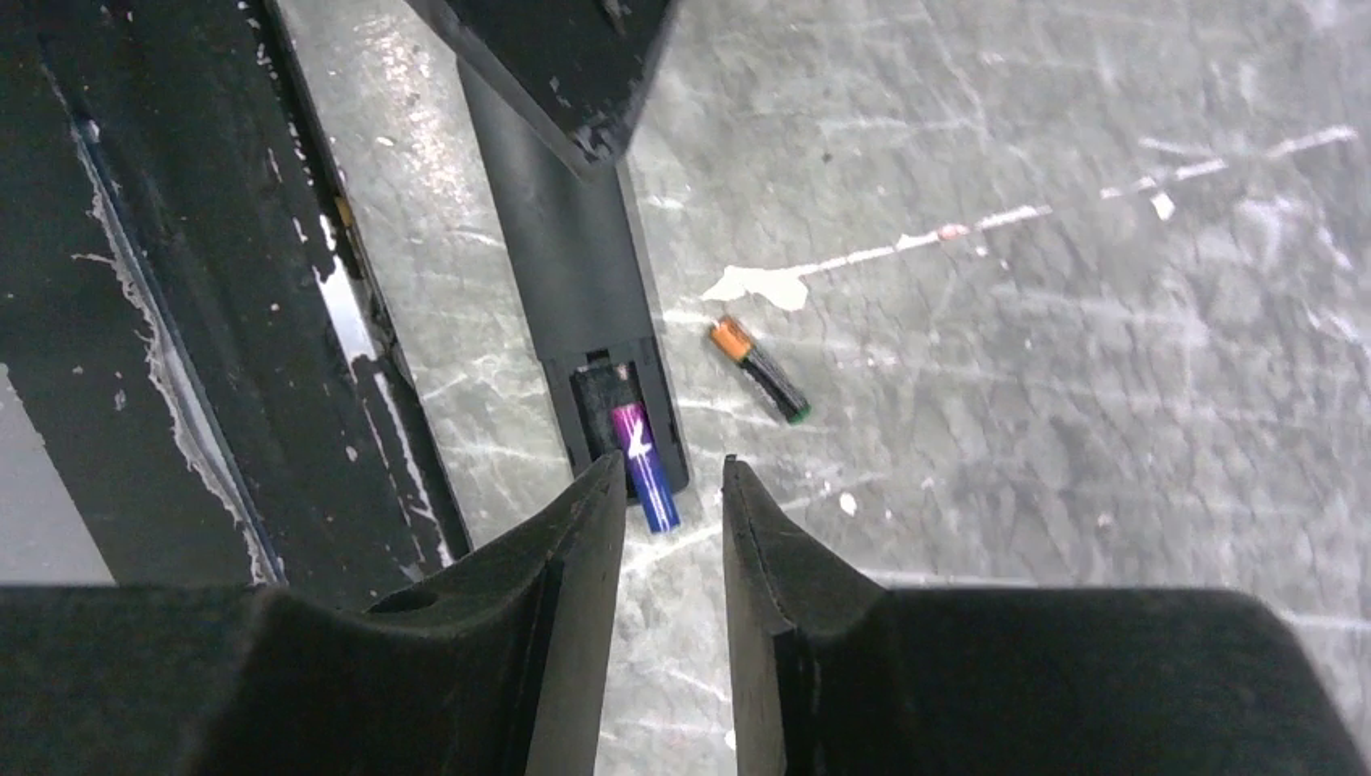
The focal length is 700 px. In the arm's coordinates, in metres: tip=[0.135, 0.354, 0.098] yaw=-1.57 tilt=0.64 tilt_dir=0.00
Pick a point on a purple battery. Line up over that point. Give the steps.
Purple battery: at (631, 419)
Where the gripper would land: (683, 379)
Offset right in the image ≈ -0.016 m
Offset up in the image ≈ -0.011 m
Image right, in the arm's axes = (cos(yaw), sin(yaw)) = (cos(-1.57), sin(-1.57)) = (0.001, -1.000)
Image up, in the arm's axes = (-sin(yaw), cos(yaw)) = (1.000, 0.001)
Move = offset right × image right + offset up × image up = -0.016 × (0.001, -1.000) + (-0.011) × (1.000, 0.001) = (-0.011, 0.016) m
New position = tip + move = (0.135, 0.354) + (-0.011, 0.016) = (0.124, 0.370) m
Distance to move = √((-0.011)² + 0.016²) = 0.019 m
Already lined up (within 0.02 m)? 0.019 < 0.02, so yes
